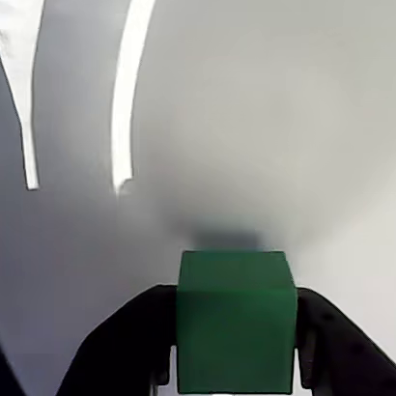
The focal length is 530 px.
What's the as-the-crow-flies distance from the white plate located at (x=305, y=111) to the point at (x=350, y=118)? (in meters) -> About 0.010 metres, straight-line.
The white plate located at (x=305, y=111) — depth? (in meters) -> 0.109 metres or so.
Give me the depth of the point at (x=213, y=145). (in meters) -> 0.112 metres, roughly.
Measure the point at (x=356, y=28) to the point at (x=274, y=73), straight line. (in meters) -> roughly 0.021 metres
